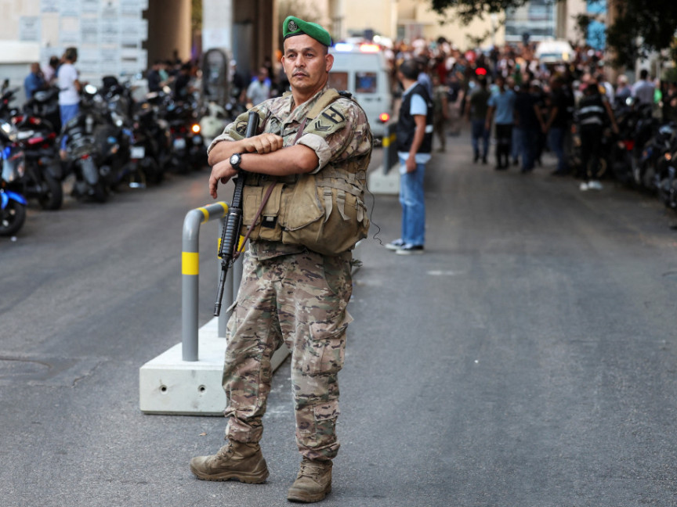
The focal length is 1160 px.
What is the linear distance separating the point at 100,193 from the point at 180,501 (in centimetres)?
1185

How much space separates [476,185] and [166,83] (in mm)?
6459

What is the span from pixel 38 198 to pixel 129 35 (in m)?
10.6

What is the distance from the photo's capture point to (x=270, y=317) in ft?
15.0

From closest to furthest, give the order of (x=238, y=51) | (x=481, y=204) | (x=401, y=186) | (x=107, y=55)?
1. (x=401, y=186)
2. (x=481, y=204)
3. (x=107, y=55)
4. (x=238, y=51)

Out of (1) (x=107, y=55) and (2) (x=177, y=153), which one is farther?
(1) (x=107, y=55)

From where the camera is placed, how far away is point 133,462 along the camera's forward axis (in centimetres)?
506

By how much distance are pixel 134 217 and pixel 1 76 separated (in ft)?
48.3

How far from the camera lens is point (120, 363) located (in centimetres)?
689

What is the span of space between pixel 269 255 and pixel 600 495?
1.67 metres

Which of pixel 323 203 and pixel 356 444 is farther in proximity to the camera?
pixel 356 444

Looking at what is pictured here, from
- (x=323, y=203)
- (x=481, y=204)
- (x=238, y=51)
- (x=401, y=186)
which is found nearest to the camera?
(x=323, y=203)

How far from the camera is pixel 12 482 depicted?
4.74 meters

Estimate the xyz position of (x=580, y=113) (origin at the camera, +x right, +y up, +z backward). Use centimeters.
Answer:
(421, 244, -2044)

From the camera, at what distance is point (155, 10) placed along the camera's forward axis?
3902cm

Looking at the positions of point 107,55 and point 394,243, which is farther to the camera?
point 107,55

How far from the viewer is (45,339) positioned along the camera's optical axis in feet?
24.7

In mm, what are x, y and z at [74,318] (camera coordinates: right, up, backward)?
(-1882, -467, -8207)

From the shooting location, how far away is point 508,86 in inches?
980

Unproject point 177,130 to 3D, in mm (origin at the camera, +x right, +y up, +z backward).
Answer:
(-2885, 2212, -20676)

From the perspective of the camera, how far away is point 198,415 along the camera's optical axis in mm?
5803

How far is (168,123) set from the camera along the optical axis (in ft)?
66.3

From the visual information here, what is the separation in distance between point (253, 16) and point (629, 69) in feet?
99.2
